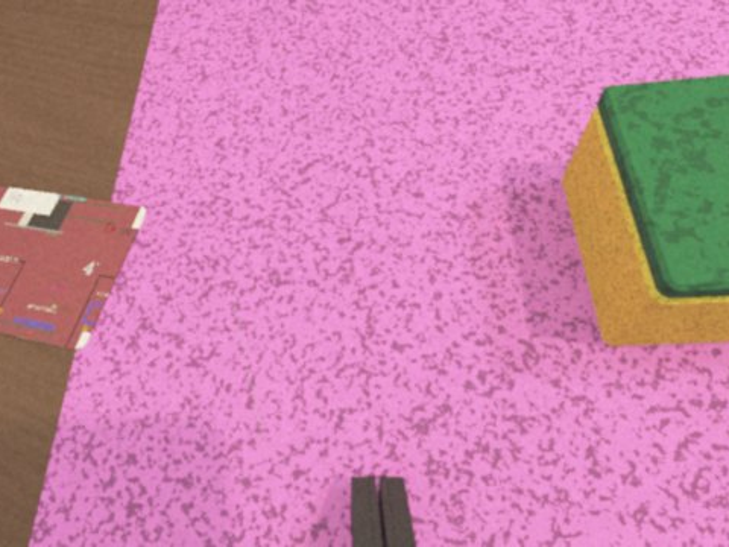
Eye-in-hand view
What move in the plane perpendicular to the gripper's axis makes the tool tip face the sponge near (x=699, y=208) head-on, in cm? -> right by 6.8 cm / up by 6.9 cm
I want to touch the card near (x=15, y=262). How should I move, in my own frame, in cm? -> left by 12.2 cm / up by 3.8 cm / forward by 6.5 cm
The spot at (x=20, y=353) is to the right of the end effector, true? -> no
